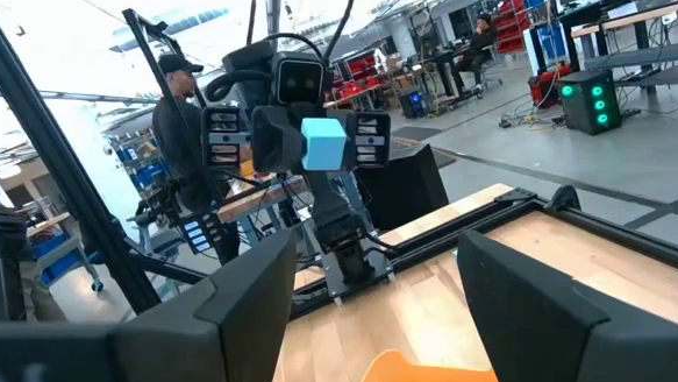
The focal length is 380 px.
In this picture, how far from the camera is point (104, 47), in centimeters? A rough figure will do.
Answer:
450 centimeters
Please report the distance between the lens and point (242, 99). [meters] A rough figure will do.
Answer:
0.40 meters
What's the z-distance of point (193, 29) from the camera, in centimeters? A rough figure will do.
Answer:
478 centimeters
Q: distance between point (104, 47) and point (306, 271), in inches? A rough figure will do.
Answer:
195 inches
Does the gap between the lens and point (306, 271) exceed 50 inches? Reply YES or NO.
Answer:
NO
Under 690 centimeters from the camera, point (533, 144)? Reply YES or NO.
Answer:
YES
